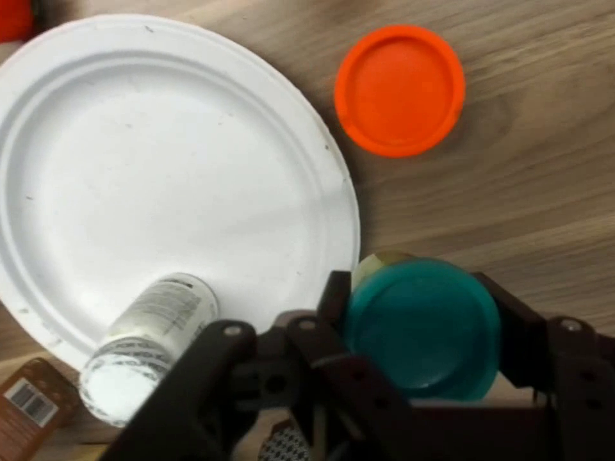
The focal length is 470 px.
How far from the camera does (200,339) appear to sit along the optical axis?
11.6cm

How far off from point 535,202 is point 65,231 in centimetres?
26.8

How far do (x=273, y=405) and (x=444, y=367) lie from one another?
2.16 inches

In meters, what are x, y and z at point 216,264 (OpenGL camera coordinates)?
(-0.054, -0.020, -0.279)

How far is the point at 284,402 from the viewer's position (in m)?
0.118

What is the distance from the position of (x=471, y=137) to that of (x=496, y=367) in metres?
0.140

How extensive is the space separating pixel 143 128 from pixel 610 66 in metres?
0.238

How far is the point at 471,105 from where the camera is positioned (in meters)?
0.236

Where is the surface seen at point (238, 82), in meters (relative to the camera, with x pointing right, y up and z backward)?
(-0.033, 0.070, -0.224)

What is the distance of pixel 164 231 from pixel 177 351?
0.079 meters

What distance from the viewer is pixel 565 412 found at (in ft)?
0.272

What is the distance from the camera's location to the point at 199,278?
28.4 centimetres

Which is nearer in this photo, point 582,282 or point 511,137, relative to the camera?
point 511,137

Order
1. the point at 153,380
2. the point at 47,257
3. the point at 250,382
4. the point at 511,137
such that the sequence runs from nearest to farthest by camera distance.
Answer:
the point at 250,382 → the point at 153,380 → the point at 511,137 → the point at 47,257

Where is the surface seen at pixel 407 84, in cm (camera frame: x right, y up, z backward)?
(4.0, 5.9, -18.7)

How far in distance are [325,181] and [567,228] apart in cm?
13.4

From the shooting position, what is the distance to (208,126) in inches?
9.89

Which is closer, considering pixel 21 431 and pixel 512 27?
pixel 512 27

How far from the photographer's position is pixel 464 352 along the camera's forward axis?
0.455ft

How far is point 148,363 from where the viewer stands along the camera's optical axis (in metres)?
0.209

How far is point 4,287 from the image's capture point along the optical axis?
27.8 cm

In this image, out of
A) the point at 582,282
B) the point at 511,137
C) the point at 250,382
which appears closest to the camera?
the point at 250,382

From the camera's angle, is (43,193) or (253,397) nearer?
(253,397)
